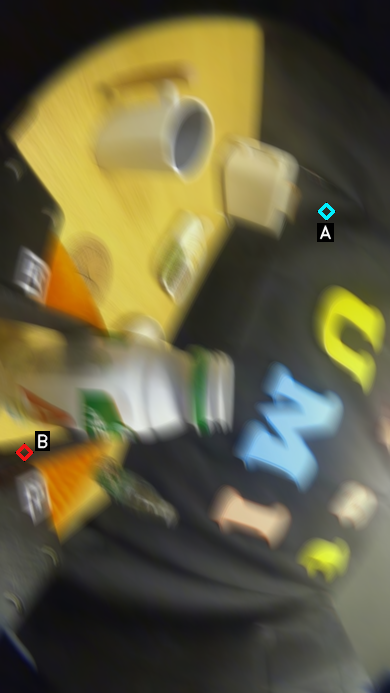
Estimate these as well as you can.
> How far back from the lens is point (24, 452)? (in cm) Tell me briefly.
It's about 6.8 cm away.
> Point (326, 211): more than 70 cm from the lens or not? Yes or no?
yes
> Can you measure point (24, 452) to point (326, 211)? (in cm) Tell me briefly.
approx 130.6 cm
